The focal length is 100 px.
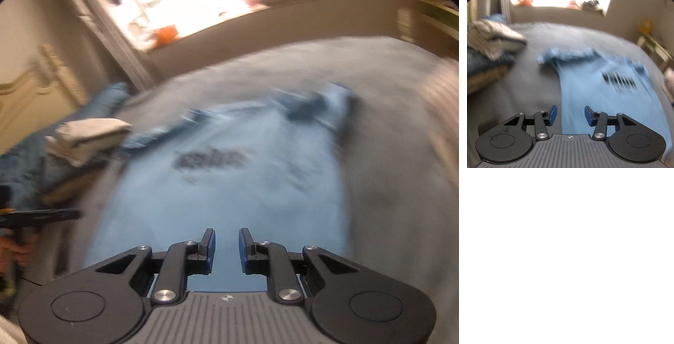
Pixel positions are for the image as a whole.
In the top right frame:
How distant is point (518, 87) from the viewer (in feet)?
0.796

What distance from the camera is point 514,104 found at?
8.22 inches

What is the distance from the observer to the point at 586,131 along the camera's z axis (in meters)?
0.199

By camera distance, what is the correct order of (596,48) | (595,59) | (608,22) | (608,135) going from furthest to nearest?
1. (608,22)
2. (596,48)
3. (595,59)
4. (608,135)

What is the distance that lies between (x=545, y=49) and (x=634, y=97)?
0.401 m

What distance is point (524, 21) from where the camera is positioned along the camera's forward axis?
1.083 metres

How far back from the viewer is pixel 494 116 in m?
0.175

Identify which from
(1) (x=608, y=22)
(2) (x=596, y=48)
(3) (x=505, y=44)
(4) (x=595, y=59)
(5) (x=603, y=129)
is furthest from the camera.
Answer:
(1) (x=608, y=22)

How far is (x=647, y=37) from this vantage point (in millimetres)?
1091

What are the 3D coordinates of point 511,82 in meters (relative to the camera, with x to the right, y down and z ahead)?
(-0.177, -0.008, 0.249)

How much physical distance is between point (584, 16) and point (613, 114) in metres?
1.393

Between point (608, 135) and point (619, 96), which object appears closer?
point (608, 135)

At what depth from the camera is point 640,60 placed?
540 mm

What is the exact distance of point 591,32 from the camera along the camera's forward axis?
0.654 metres

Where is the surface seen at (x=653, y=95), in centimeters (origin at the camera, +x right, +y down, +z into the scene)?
(37.1, 5.0, 32.1)

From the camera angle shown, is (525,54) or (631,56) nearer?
(525,54)

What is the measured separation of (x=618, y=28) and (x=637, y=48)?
29.37 inches

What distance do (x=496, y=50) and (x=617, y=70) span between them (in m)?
0.474

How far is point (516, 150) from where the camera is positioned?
0.041 metres

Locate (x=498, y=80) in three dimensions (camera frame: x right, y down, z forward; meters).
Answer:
(-0.229, -0.013, 0.242)

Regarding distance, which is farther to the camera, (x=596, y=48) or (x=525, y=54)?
(x=596, y=48)

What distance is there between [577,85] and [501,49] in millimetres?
309

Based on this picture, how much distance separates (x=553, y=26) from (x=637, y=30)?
1474 millimetres
